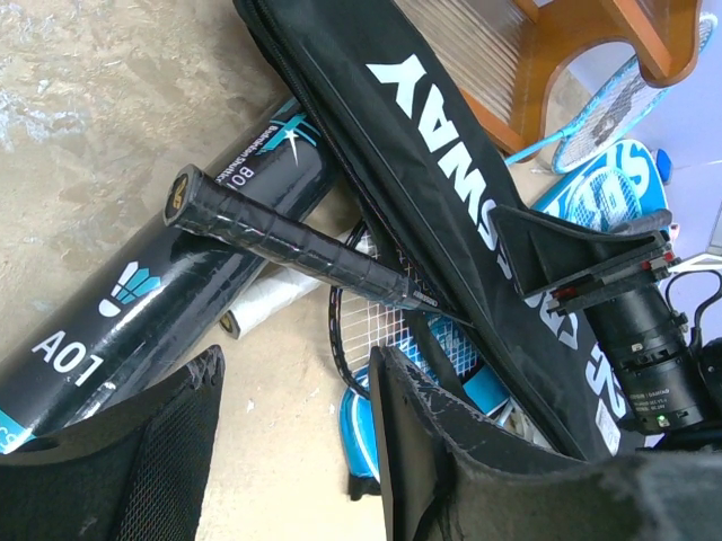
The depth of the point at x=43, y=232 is 25.1 cm.
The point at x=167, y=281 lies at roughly 23.4 cm from the camera.
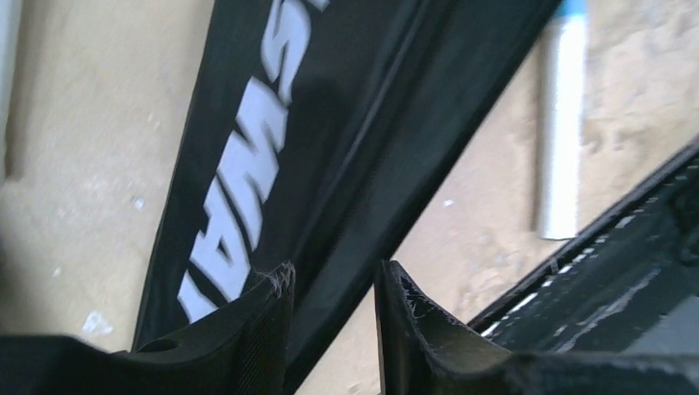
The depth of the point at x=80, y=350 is 3.8 cm.
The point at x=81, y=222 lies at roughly 25.7 cm from the camera.
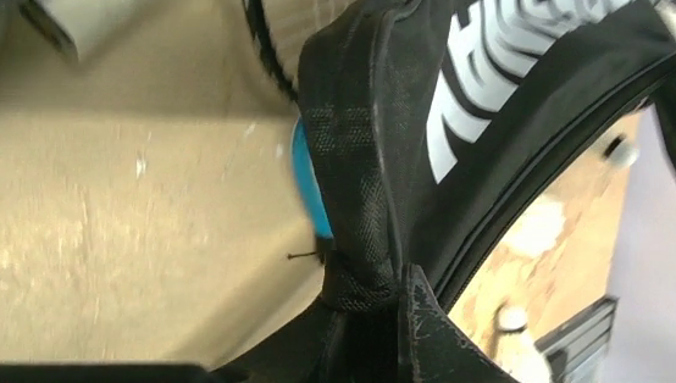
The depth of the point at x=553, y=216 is 50.0 cm.
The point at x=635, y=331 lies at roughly 75.5 cm from the camera.
